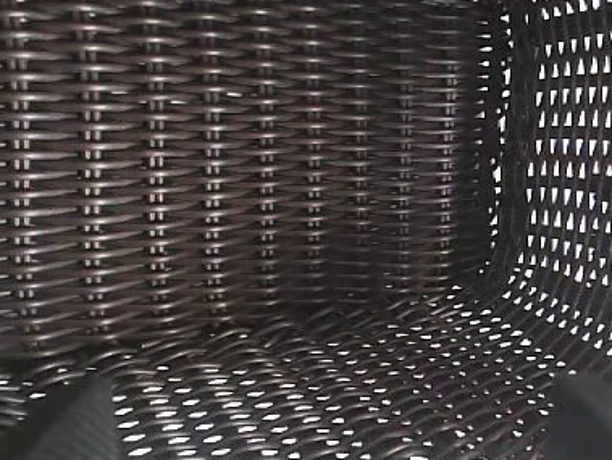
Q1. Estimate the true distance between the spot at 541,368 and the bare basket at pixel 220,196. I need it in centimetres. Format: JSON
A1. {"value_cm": 13.8}

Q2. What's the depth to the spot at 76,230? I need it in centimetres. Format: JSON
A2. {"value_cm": 26.9}

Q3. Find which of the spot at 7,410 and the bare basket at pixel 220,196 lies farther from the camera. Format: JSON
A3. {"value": "bare basket at pixel 220,196"}

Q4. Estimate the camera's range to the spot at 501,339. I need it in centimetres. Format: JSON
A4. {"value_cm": 33.2}

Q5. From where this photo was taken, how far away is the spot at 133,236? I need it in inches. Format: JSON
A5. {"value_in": 11.0}

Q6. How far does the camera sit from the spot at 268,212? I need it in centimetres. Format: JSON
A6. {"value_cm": 30.8}

